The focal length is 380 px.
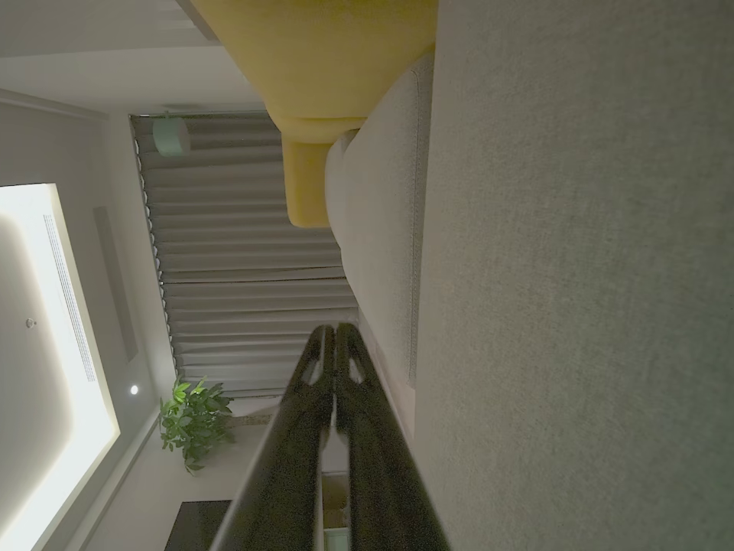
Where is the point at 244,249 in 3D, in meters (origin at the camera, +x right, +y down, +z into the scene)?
(-1.226, -0.256, 3.703)

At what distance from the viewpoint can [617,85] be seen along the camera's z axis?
5.91 inches

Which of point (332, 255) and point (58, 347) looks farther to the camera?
point (332, 255)

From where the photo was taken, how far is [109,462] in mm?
2940

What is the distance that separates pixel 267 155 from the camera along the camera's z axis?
352.0 cm

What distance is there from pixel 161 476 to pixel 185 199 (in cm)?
253.3

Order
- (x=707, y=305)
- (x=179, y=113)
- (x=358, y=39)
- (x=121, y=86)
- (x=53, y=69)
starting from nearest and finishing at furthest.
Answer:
(x=707, y=305) < (x=358, y=39) < (x=53, y=69) < (x=121, y=86) < (x=179, y=113)

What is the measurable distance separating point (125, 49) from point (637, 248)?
1.997 m

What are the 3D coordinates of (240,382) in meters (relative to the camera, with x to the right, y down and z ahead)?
(-1.429, 1.205, 4.077)

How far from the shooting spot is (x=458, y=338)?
0.288m

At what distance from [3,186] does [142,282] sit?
5.376ft

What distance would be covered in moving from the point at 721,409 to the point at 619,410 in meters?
0.036

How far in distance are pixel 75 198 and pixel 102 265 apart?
2.023ft

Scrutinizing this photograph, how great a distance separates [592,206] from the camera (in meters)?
0.162

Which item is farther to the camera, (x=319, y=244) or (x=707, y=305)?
(x=319, y=244)

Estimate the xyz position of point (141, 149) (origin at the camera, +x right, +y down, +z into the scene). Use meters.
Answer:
(-2.081, -1.165, 3.374)

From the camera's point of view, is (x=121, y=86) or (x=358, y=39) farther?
(x=121, y=86)

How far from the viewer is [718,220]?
0.116 m

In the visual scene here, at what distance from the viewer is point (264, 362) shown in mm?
4043

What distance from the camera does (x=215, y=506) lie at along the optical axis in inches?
104.31

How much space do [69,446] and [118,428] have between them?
2.432ft

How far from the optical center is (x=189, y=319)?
150.61 inches

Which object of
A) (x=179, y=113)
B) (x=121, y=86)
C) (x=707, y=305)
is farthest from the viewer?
(x=179, y=113)
